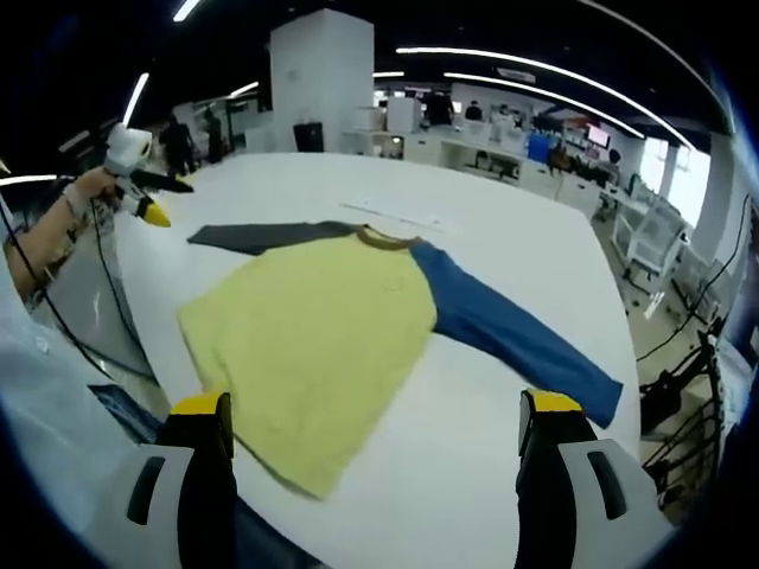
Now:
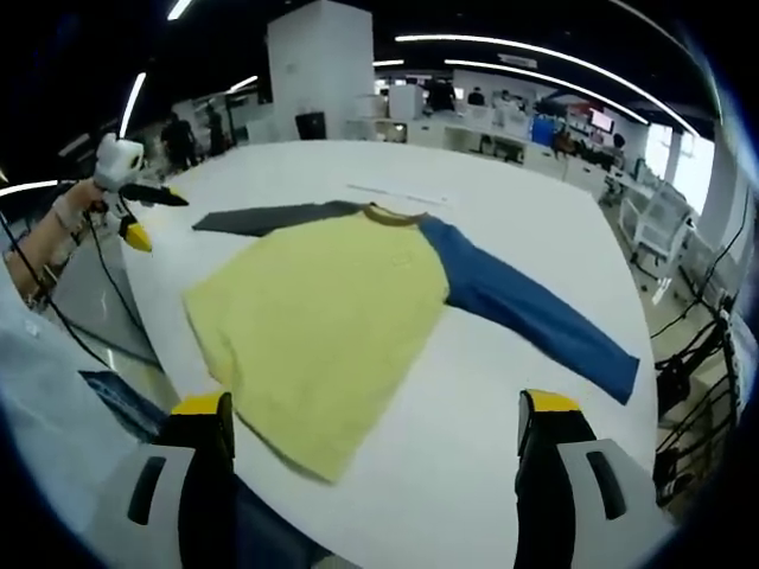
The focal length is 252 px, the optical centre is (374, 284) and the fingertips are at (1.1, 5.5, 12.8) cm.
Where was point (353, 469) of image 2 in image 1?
[341, 488]
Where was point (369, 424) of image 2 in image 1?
[356, 446]
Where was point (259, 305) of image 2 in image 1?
[253, 326]
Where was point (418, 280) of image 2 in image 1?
[408, 306]
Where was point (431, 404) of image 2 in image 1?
[416, 428]
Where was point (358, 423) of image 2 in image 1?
[347, 444]
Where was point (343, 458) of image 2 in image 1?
[331, 477]
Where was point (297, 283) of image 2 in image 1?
[290, 306]
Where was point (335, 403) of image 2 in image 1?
[325, 426]
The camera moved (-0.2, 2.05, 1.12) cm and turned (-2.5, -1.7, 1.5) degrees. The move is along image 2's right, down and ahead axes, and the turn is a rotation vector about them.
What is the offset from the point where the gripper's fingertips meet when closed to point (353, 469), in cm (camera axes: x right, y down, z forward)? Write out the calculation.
Match in image 1: (341, 488)
Lens distortion: too large to triangulate
Estimated depth ~ 16.5 cm
Right of the camera ~ -1.7 cm
Down from the camera ~ 15.2 cm
Offset = (right, down, depth) - fingertips = (-1.7, 15.2, 16.5) - (1.1, 5.5, 12.8) = (-2.8, 9.7, 3.7) cm
Between the fingers? no
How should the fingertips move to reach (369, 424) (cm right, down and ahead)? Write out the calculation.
Match in image 1: (356, 446)
Lens distortion: too large to triangulate
Estimated depth ~ 19.1 cm
Right of the camera ~ -0.5 cm
Down from the camera ~ 12.0 cm
Offset = (right, down, depth) - fingertips = (-0.5, 12.0, 19.1) - (1.1, 5.5, 12.8) = (-1.6, 6.5, 6.3) cm
Between the fingers? no
